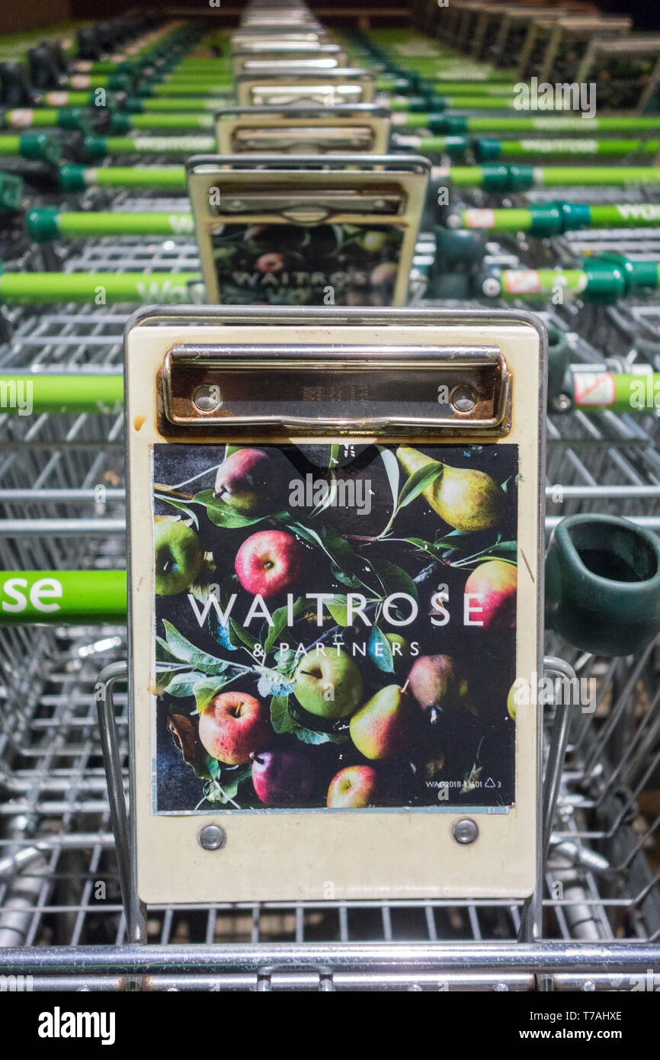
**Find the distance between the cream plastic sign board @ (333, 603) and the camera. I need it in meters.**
Roughly 0.558 m

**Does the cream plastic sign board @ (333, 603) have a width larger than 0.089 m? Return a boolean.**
True

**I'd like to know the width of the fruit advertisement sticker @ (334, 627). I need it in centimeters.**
Roughly 14.7 cm

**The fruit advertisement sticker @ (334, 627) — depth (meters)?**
Roughly 0.559 m

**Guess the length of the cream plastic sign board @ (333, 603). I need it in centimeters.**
Roughly 22.1 cm

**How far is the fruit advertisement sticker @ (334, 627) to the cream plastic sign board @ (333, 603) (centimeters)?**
Roughly 0.9 cm

